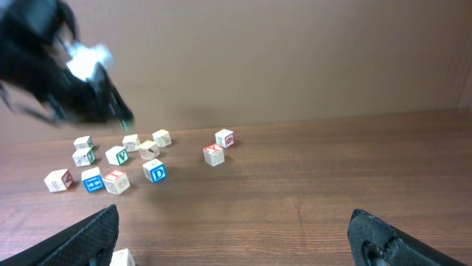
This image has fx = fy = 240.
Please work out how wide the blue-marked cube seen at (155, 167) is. 0.043 m
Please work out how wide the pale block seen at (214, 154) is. 0.038 m
